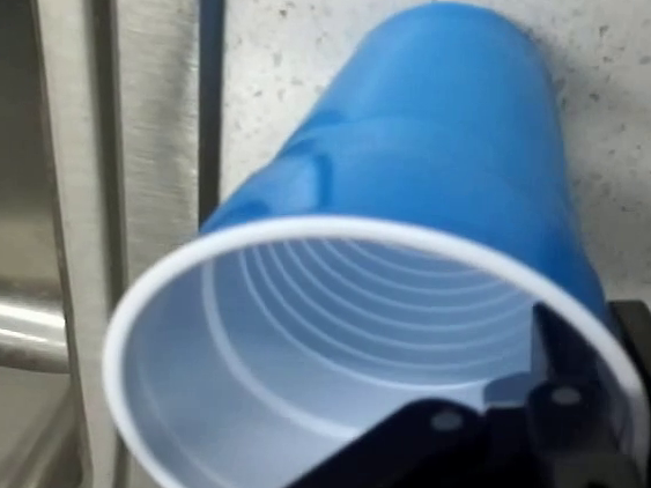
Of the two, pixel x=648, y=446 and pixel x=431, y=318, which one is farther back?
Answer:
pixel x=431, y=318
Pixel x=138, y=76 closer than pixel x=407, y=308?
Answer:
no
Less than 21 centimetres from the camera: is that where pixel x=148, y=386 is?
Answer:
yes
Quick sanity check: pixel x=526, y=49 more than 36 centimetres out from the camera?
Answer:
no
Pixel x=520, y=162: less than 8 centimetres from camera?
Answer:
no
